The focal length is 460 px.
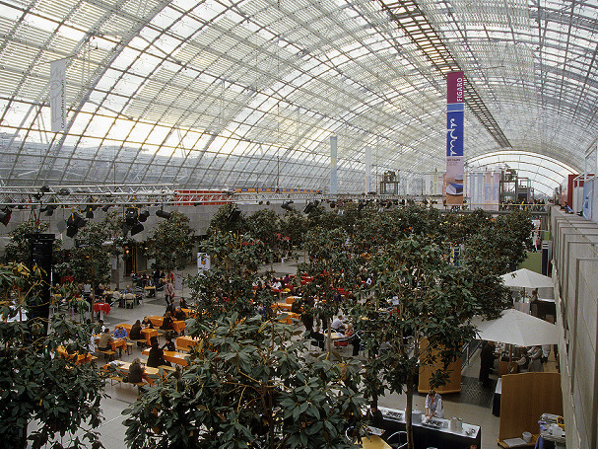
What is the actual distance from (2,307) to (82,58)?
2105 centimetres

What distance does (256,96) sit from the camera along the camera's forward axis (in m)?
34.1

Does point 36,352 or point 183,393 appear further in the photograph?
point 36,352

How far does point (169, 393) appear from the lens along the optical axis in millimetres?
3357

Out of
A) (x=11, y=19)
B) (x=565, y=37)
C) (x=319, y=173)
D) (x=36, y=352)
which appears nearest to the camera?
(x=36, y=352)

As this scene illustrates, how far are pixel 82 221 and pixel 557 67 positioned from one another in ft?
109

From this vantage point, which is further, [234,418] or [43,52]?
[43,52]

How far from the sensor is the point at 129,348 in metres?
14.7

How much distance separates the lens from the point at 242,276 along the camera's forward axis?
30.3 ft

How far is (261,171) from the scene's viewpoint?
43.6 meters

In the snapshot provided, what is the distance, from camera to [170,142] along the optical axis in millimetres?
32361

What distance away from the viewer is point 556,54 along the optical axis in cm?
3039

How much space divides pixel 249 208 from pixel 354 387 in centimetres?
3344

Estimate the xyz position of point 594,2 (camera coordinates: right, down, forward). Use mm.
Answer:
(13602, -10200, 21287)

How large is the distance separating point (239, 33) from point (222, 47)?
1.49 m

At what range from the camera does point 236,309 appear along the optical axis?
8.74m

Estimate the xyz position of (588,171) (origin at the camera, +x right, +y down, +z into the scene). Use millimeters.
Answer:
(10570, -1941, 16881)

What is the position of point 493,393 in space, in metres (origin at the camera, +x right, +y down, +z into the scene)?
(4.78, 4.15, 11.40)

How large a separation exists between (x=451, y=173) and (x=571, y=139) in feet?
155

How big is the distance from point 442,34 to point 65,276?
2590 cm

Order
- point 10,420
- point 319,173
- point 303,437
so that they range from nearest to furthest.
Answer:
1. point 303,437
2. point 10,420
3. point 319,173

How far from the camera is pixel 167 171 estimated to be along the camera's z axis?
34021 mm

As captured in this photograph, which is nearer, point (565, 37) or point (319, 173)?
point (565, 37)
